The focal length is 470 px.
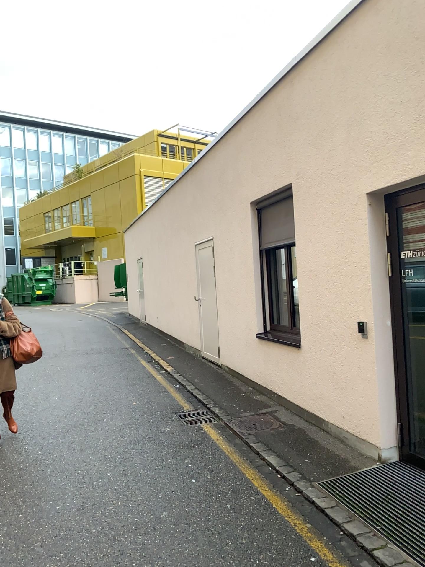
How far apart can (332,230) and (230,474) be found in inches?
89.2

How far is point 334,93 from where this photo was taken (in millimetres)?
4121

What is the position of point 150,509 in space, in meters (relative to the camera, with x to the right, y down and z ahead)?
(-0.42, 1.60, 3.25)

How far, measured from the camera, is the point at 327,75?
422 cm

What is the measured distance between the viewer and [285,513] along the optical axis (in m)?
3.17

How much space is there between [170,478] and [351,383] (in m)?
1.72

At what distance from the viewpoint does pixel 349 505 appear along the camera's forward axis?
3.21 m

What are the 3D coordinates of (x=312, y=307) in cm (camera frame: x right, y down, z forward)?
(101, 31, 472)

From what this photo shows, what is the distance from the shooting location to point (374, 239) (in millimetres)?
3750

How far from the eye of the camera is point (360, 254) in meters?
3.87

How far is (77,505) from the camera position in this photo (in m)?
3.32

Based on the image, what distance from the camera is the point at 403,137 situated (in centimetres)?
331

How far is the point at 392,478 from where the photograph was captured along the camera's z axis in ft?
11.6

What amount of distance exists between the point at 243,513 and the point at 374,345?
5.42 ft

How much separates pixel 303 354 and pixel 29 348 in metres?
2.80

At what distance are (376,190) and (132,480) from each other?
2.93 m

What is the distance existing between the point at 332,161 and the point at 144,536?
129 inches

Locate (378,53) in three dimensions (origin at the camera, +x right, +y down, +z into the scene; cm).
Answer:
(125, -168, 353)
